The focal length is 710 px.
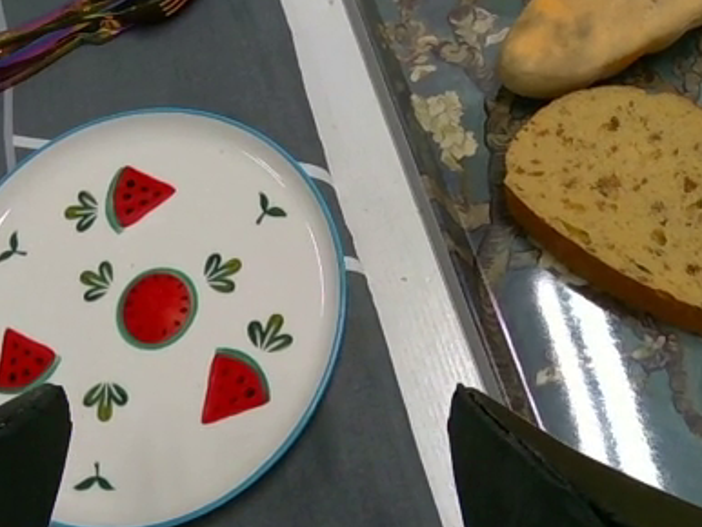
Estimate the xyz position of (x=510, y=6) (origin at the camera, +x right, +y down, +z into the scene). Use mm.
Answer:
(78, -127, 372)

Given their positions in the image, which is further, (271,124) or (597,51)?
(271,124)

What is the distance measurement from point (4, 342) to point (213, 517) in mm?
138

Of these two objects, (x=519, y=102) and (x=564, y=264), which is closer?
(x=564, y=264)

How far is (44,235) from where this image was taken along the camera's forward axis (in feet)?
1.16

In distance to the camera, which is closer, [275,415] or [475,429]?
[475,429]

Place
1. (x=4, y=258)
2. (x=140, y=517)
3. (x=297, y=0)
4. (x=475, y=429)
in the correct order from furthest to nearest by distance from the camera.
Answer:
(x=297, y=0) → (x=4, y=258) → (x=140, y=517) → (x=475, y=429)

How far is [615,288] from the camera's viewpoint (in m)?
0.30

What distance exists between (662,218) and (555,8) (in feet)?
0.34

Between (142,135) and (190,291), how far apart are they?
3.53 inches

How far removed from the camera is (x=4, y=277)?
0.35 metres

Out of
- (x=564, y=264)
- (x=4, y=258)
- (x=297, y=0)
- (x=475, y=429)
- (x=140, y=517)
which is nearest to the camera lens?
(x=475, y=429)

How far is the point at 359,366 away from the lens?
310mm

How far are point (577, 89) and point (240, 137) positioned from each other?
0.508ft

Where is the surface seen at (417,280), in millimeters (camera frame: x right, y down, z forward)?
(29, 8, 329)

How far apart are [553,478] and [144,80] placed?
347mm

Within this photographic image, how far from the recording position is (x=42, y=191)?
1.185 ft

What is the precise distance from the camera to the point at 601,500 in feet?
0.29

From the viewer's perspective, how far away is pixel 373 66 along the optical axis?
37.4 centimetres

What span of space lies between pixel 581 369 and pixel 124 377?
0.20 m

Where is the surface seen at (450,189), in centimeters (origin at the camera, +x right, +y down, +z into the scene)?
(4.5, -3.4, 34.2)

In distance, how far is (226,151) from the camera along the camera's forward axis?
13.97 inches

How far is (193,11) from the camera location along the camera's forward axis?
39.9 cm
